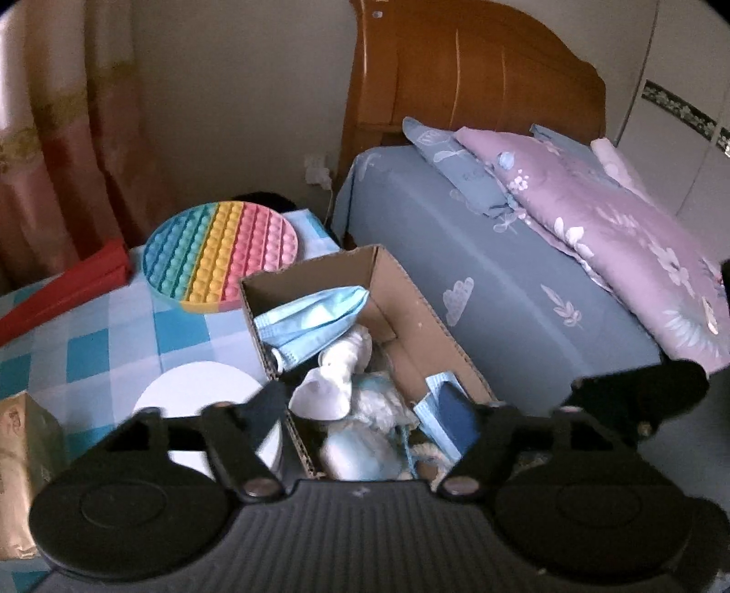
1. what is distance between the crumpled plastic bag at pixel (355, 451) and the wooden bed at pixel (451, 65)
Best guess: 115.7 cm.
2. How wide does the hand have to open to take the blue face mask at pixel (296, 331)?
Looks like 3.7 cm.
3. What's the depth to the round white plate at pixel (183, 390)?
It's roughly 18.6 cm from the lens.
